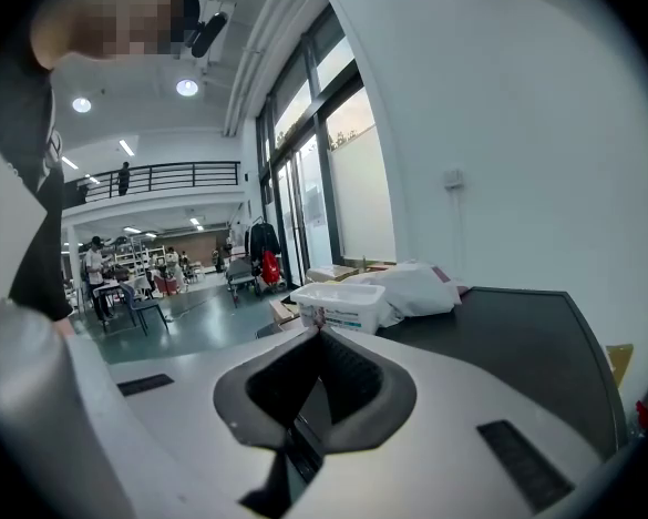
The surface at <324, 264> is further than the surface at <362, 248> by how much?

about 0.61 m

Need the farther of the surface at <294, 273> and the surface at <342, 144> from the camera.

the surface at <294, 273>

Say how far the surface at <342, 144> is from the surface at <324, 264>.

about 1.52 m

